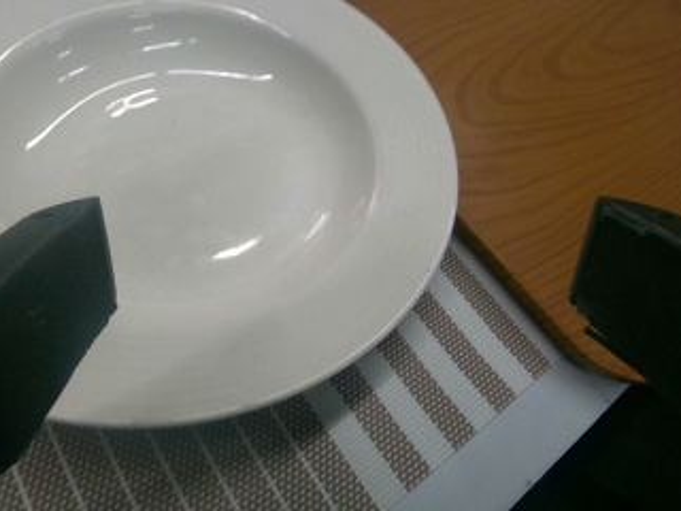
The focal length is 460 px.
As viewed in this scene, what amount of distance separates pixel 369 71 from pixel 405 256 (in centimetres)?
9.3

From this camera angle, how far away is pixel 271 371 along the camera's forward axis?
0.444 ft

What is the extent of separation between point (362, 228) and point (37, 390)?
4.85 inches

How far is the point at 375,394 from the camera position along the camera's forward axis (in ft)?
0.554

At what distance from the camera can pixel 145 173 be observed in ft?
0.609

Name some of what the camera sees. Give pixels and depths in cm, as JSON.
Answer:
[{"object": "plate", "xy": [203, 160], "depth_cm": 19.3}]

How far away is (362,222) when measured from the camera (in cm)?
17.4

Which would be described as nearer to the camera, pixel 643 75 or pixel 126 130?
pixel 126 130

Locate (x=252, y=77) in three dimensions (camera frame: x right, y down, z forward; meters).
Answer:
(-0.042, -0.084, 0.216)

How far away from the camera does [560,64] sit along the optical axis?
27.4 cm

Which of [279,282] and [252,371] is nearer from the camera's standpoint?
[252,371]

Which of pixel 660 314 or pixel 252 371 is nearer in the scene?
pixel 660 314

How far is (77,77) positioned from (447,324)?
0.618 feet

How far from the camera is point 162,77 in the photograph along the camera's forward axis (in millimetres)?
207

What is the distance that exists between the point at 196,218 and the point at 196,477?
94mm

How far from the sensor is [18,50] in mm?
178

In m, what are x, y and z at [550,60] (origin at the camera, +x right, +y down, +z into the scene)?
(0.121, -0.113, 0.274)

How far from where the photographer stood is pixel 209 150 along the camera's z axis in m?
0.197
